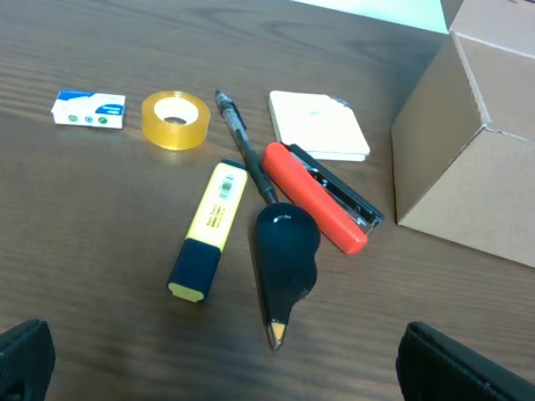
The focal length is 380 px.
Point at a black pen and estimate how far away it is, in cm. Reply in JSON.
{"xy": [232, 115], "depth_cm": 32.9}
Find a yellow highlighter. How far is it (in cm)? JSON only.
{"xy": [190, 279], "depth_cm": 21.7}
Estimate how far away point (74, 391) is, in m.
0.185
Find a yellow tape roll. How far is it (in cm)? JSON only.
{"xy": [175, 111], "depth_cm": 31.1}
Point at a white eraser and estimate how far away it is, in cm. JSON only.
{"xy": [82, 108], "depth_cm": 29.3}
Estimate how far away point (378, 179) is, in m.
0.326
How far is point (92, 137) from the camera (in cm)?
29.5
